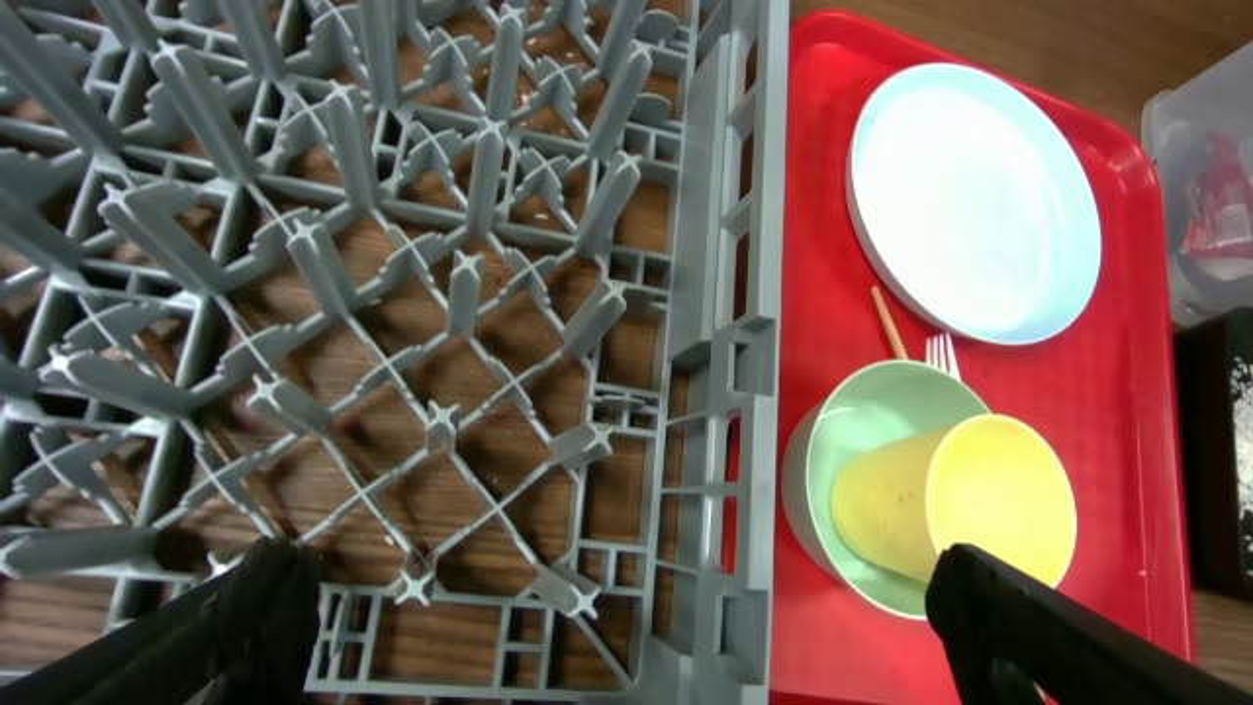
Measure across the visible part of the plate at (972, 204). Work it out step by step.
Physical size ≈ 18.1 cm
Edges: (869, 103), (1080, 313)
Size in pixels = √((1080 - 869)² + (313 - 103)²) = 298 px
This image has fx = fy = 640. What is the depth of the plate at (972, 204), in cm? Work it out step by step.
Distance = focal length · physical size / size in pixels = 640 · 18.1 / 298 = 38.9 cm
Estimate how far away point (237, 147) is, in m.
0.257
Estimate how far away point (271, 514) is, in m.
0.260
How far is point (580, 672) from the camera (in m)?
0.275
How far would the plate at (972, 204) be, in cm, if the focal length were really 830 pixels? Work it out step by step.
Distance = focal length · physical size / size in pixels = 830 · 18.1 / 298 = 50.4 cm
